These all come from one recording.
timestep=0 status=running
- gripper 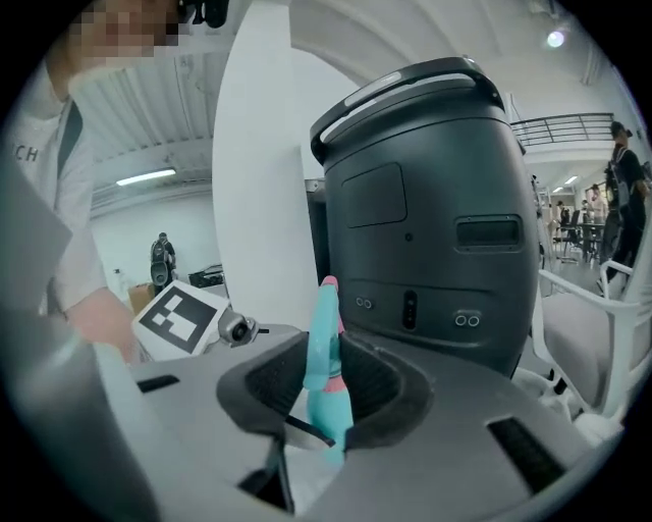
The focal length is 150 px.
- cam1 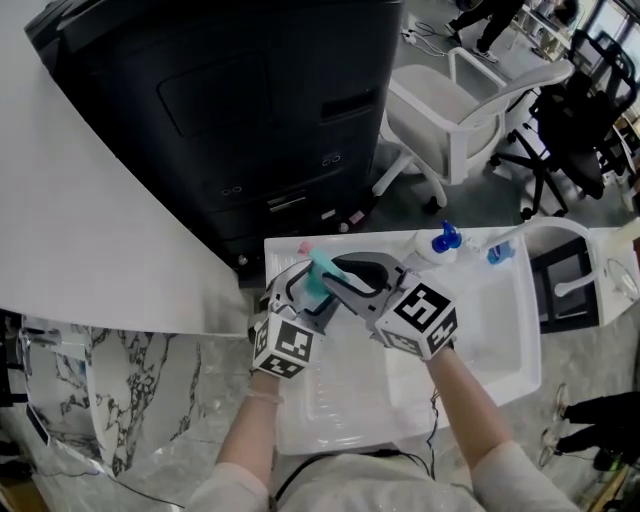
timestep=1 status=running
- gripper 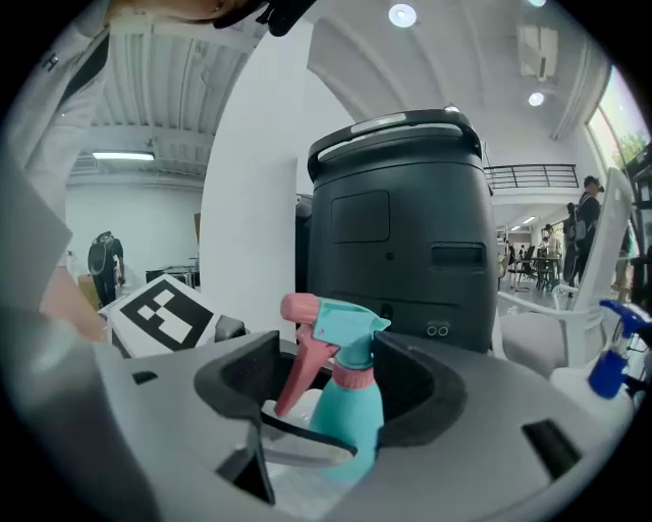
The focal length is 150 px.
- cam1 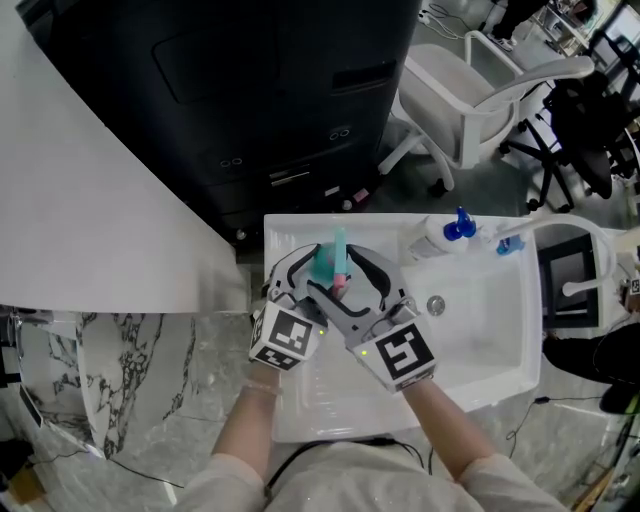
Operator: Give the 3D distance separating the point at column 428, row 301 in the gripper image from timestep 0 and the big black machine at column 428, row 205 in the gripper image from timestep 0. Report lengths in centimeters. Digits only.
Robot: 18.5
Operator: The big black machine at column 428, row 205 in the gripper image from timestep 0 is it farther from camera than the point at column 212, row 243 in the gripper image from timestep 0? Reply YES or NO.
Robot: NO
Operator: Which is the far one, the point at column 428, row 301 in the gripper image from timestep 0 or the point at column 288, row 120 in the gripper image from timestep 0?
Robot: point at column 288, row 120 in the gripper image from timestep 0
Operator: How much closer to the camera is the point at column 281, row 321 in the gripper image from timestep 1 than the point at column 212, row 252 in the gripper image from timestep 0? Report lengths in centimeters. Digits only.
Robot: 274.5
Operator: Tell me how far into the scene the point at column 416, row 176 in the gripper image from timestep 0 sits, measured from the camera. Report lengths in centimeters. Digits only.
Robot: 24.5
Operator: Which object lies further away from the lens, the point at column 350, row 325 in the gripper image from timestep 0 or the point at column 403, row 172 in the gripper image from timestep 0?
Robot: point at column 350, row 325 in the gripper image from timestep 0
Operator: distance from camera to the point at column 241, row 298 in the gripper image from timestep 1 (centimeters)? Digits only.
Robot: 32.8
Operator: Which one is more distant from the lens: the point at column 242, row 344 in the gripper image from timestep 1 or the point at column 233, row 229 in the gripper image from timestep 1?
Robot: point at column 233, row 229 in the gripper image from timestep 1
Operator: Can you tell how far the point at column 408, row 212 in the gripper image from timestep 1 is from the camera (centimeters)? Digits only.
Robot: 30.4
